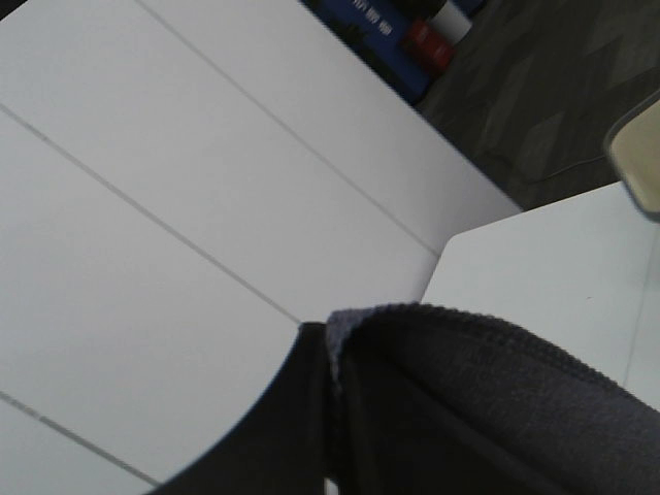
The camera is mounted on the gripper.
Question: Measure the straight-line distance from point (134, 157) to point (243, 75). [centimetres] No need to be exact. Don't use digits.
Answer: Thirty-seven centimetres

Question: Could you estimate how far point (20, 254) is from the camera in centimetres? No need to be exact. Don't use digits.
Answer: Ninety centimetres

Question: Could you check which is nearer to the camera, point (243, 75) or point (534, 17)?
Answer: Point (243, 75)

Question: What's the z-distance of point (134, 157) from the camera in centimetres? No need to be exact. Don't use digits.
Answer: One hundred five centimetres

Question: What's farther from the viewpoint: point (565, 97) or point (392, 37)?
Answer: Point (392, 37)

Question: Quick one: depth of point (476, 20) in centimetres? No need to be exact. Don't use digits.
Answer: Four hundred ninety-three centimetres

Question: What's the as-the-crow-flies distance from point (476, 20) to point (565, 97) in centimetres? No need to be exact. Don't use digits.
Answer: Two hundred sixty-two centimetres

